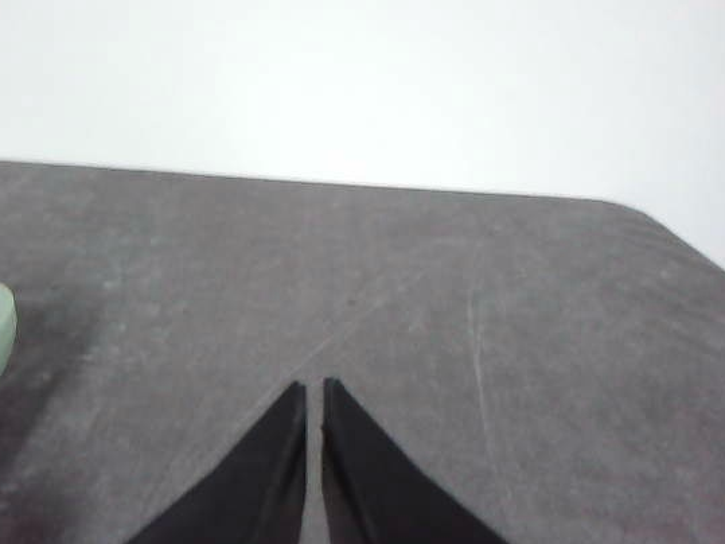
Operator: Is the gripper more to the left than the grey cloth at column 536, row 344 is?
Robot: yes
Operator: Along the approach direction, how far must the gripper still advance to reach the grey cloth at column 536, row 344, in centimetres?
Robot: 28.1 centimetres forward.
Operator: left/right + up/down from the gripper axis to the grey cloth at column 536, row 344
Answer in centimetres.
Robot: 16.1 centimetres right / 14.7 centimetres down.
